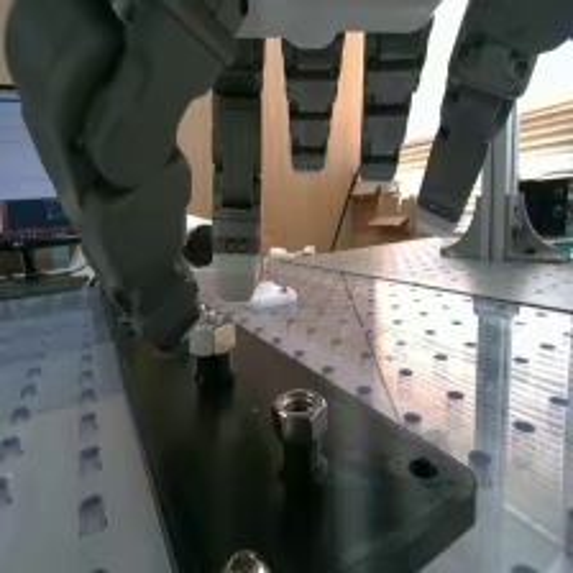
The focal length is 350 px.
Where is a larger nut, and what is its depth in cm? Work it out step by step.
Pixel: (300, 415)
Edge pixels: (274, 416), (326, 416)
Apparent span = 326 − 274 = 52 px
True span ≈ 1.3 cm
Depth = focal length × true span ÷ apparent span = 350 × 1.3 ÷ 52 = 8.8 cm
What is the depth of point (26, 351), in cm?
21.9
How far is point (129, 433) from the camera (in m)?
0.125
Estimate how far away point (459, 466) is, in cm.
8.8
